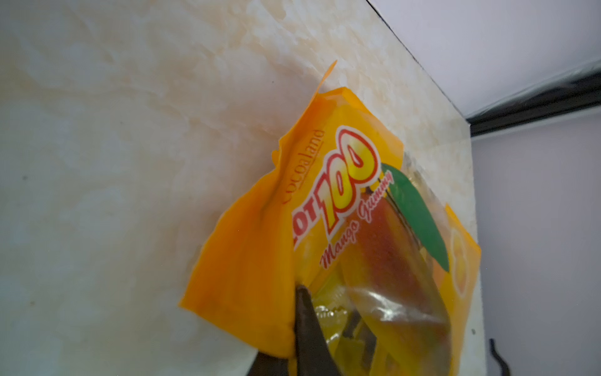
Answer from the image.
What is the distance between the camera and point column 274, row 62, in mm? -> 158 mm
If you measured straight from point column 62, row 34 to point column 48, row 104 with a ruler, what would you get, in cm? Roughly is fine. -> 3 cm
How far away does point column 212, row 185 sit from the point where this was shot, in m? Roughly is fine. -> 0.12 m
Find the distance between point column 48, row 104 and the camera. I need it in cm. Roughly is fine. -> 9 cm
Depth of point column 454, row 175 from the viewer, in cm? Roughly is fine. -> 33 cm
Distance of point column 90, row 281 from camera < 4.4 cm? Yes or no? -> No
